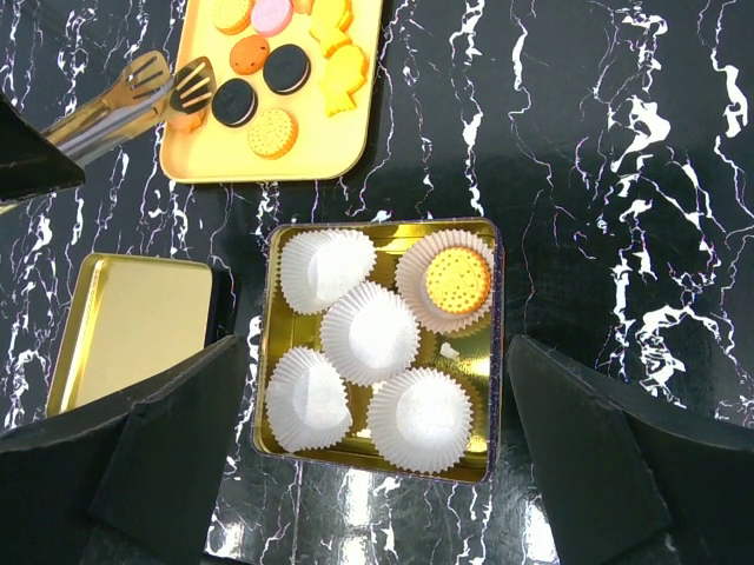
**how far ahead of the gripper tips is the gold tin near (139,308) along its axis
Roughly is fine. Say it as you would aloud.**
one hundred ninety-four millimetres

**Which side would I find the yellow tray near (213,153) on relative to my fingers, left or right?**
left

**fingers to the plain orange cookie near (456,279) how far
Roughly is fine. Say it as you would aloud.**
one hundred ninety-three millimetres

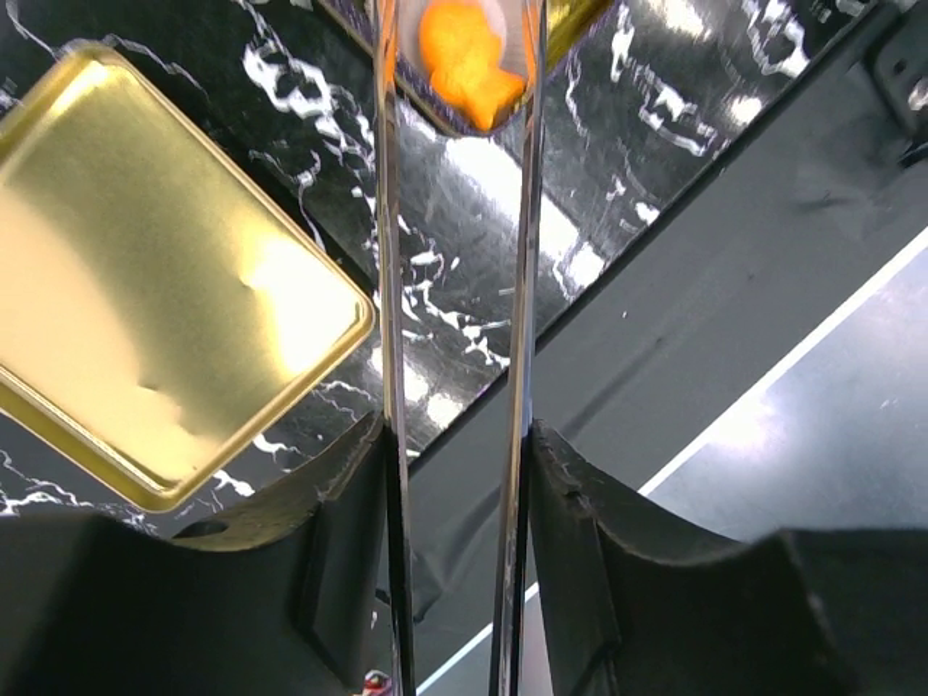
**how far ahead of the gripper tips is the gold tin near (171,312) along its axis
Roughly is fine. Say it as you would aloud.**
one hundred twenty-one millimetres

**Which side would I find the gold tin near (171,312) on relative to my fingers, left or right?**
left

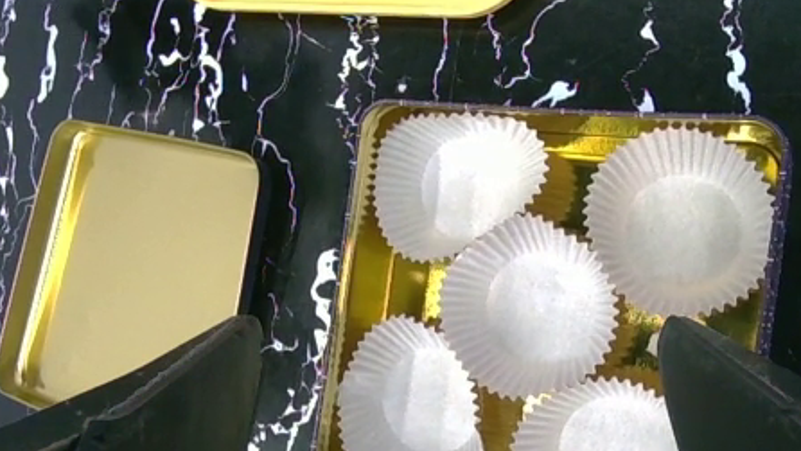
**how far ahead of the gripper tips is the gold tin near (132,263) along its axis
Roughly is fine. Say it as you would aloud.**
one hundred seventy-nine millimetres

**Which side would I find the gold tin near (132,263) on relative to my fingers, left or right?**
left

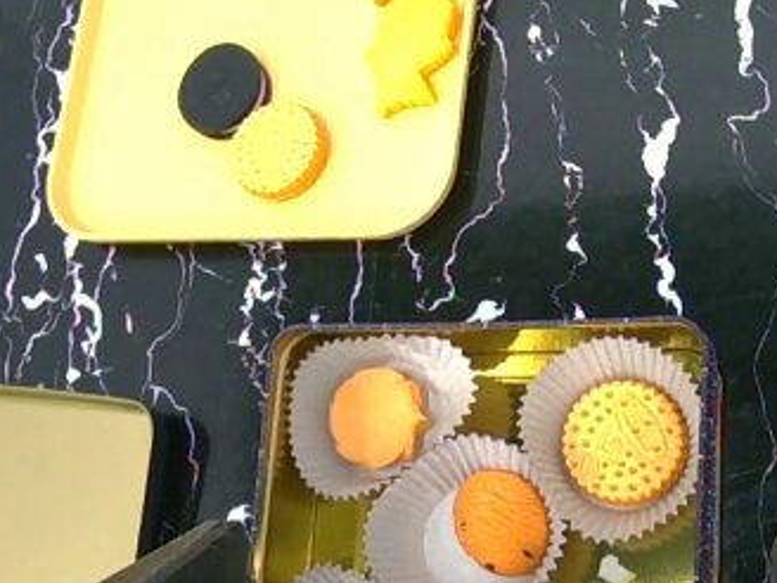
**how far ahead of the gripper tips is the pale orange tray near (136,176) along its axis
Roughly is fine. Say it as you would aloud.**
three hundred thirteen millimetres

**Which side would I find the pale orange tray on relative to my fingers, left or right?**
left

